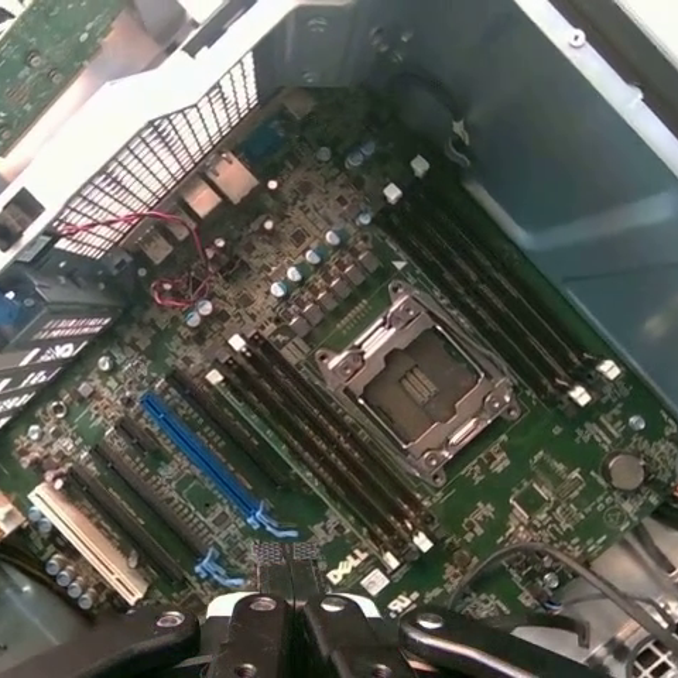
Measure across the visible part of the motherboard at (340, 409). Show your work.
Actual size ≈ 31.0 cm
Endpoints: (115, 607), (520, 253)
Size in the image = √((520 - 115)² + (607 - 253)²) = 538 px
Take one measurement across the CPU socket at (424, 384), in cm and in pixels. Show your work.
Actual size ≈ 8.5 cm
Endpoints: (369, 329), (476, 435)
Size in the image = √((476 - 369)² + (435 - 329)²) = 151 px
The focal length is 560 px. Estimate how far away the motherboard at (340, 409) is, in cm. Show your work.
Distance from the camera = focal length × actual size / size in the image = 560 × 31.0 / 538 = 32.3 cm
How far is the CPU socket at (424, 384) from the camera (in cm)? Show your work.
Distance from the camera = focal length × actual size / size in the image = 560 × 8.5 / 151 = 31.5 cm
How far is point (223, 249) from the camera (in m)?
0.32
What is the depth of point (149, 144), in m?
0.22
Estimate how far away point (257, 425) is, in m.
0.30
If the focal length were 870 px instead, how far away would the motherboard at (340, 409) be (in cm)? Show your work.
Distance from the camera = focal length × actual size / size in the image = 870 × 31.0 / 538 = 50.1 cm
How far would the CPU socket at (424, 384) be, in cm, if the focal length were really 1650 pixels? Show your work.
Distance from the camera = focal length × actual size / size in the image = 1650 × 8.5 / 151 = 92.9 cm
